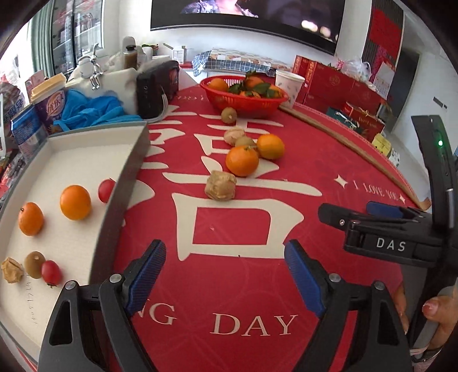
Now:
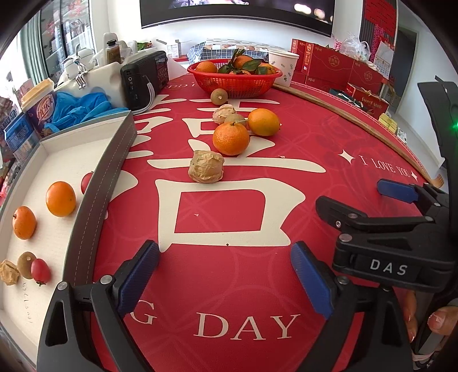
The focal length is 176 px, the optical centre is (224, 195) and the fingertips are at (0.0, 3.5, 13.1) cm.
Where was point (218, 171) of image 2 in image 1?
[231, 190]
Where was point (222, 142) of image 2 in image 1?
[235, 164]
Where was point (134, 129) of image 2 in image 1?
[149, 139]
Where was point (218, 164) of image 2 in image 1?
[232, 185]
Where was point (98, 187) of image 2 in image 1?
[118, 196]
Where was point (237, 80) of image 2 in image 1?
[247, 102]
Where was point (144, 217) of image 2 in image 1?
[163, 228]
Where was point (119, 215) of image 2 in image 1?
[137, 224]
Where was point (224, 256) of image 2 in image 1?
[236, 266]
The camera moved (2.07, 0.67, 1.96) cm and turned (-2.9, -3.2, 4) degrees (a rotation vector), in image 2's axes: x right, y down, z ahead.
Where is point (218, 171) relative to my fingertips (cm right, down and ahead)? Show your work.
Same point in image 1: (231, 190)
Lens distortion: small
With the camera's turn undone = (231, 190) rotated by (2.9, 3.2, -4) degrees = (240, 180)
Disparity in x = 240 - 218 = 22 px
Pixels from centre = 240 - 224 = 16 px
Depth = (focal length * move right - pixels from centre * move ahead) / disparity = (176 * 2.07 - 16 * 1.96) / 22 = (364.32 - 31.36) / 22 = 332.96 / 22 = 15.1 cm
Right of the camera = (x - centre x) * depth / focal length = (218 - 224) * 15.1 / 176 = -0.5 cm
Down from the camera = (y - centre y) * depth / focal length = (171 - 195) * 15.1 / 176 = -2.1 cm
From the fingertips = (right, down, depth) - fingertips = (-0.5, -2.1, 15.1) - (0.0, 3.5, 13.1) = (-0.5, -5.6, 2.0) cm
Between the fingers? no
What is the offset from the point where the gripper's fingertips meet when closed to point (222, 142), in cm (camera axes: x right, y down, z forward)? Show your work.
Same point in image 1: (235, 164)
Lens distortion: small
With the camera's turn undone = (235, 164) rotated by (2.9, 3.2, -4) degrees = (243, 154)
Disparity in x = 243 - 222 = 21 px
Pixels from centre = 243 - 224 = 19 px
Depth = (focal length * move right - pixels from centre * move ahead) / disparity = (176 * 2.07 - 19 * 1.96) / 21 = (364.32 - 37.24) / 21 = 327.08 / 21 = 15.6 cm
Right of the camera = (x - centre x) * depth / focal length = (222 - 224) * 15.6 / 176 = -0.2 cm
Down from the camera = (y - centre y) * depth / focal length = (142 - 195) * 15.6 / 176 = -4.7 cm
From the fingertips = (right, down, depth) - fingertips = (-0.2, -4.7, 15.6) - (0.0, 3.5, 13.1) = (-0.2, -8.2, 2.5) cm
Between the fingers? no
